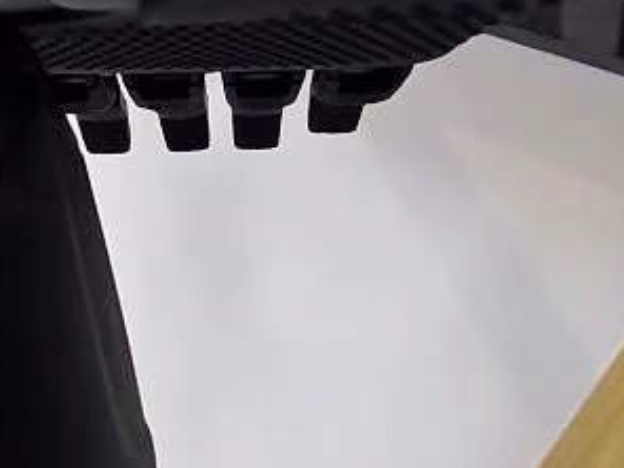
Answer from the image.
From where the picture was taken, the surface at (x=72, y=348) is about 0.059 meters away.
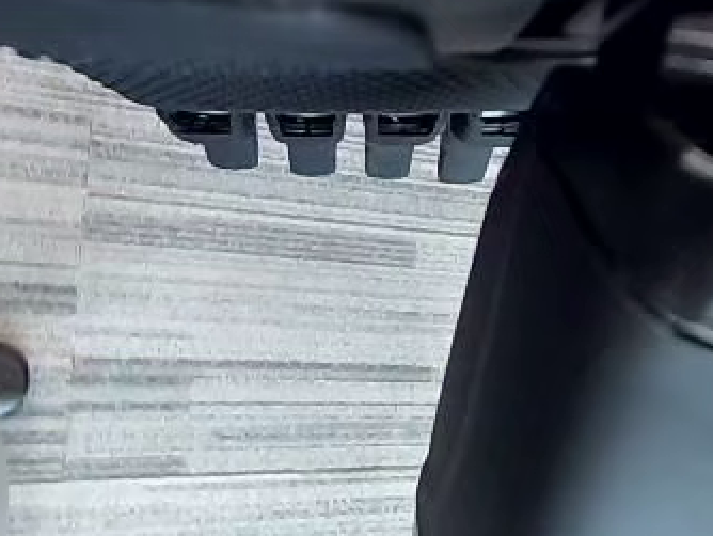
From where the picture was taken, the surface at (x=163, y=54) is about 0.060 meters away.
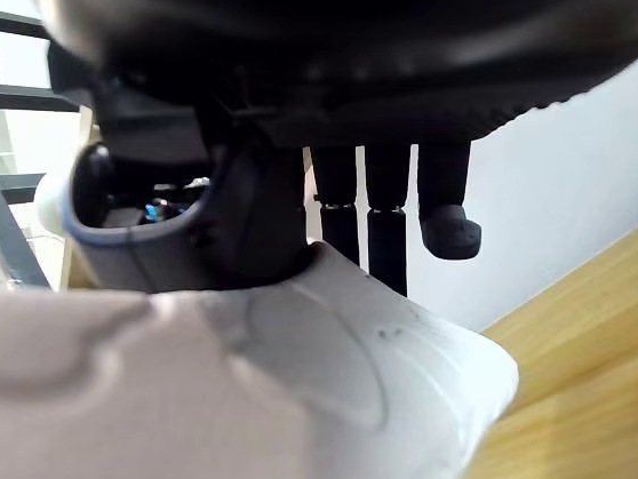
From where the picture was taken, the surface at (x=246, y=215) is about 0.063 meters away.
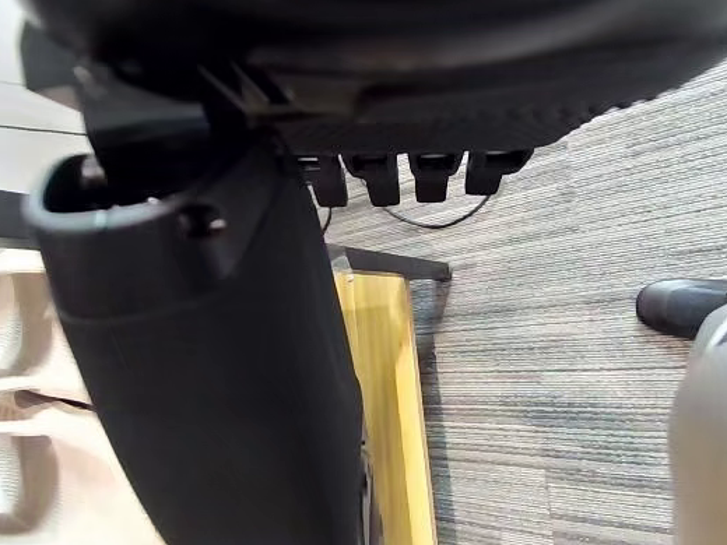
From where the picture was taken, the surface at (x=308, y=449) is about 0.059 meters away.
